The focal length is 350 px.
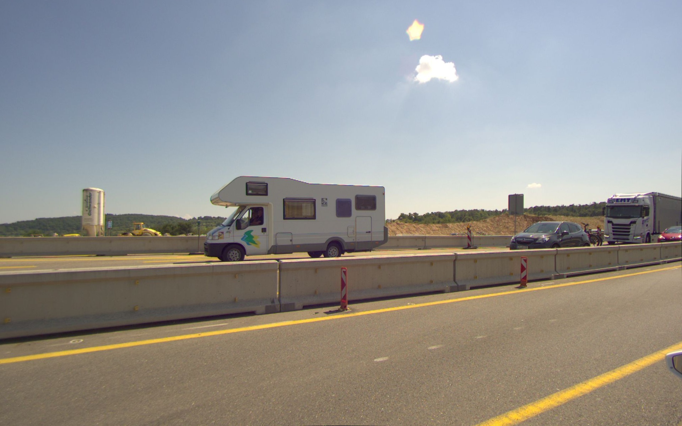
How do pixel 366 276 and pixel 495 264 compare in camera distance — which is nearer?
pixel 366 276

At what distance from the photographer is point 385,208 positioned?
14.4 meters

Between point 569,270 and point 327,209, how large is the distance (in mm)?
7980

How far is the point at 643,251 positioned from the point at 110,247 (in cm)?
2167

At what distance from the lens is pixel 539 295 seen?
23.1ft

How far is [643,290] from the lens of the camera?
7762mm

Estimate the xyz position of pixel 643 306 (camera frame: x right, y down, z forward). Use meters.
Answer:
(5.37, 1.57, 6.27)

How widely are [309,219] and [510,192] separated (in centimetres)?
2130

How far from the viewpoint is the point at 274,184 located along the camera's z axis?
13345 mm

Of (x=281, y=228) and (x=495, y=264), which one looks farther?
(x=281, y=228)

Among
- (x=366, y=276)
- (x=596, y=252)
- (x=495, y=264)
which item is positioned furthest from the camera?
(x=596, y=252)

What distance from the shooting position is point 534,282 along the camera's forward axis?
331 inches

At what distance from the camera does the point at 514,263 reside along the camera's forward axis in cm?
888

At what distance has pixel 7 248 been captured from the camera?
13.8 m

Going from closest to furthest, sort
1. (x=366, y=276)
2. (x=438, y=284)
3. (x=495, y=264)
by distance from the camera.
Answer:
(x=366, y=276) < (x=438, y=284) < (x=495, y=264)

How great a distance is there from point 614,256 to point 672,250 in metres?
6.14

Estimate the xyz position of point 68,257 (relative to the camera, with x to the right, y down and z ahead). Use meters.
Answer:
(-10.21, 1.48, 12.97)

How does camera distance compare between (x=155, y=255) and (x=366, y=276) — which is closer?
(x=366, y=276)

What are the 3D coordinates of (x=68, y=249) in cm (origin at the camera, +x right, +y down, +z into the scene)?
(-1136, 134, 1442)

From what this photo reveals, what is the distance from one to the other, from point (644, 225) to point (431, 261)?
29.0 m

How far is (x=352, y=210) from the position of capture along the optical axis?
13733mm

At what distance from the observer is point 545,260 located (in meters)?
9.67

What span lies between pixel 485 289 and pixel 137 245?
567 inches
